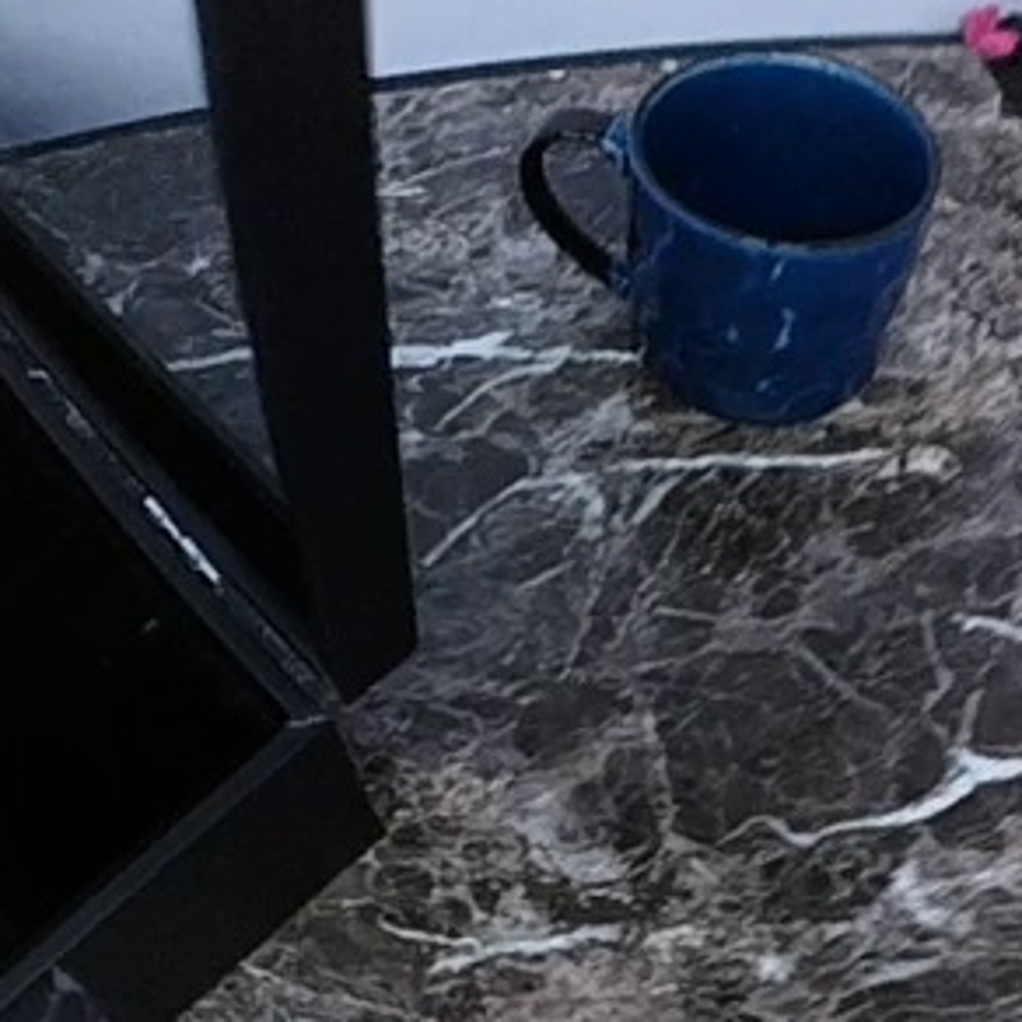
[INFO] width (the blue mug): 10 centimetres
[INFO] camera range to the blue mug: 37 centimetres
